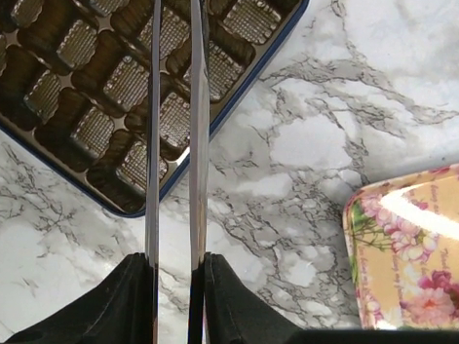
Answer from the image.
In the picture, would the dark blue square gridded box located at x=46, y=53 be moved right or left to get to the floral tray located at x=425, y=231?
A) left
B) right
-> B
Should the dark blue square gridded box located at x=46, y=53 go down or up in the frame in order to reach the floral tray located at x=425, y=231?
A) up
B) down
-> B
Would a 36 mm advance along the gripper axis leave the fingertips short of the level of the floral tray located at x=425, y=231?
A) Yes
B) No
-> A
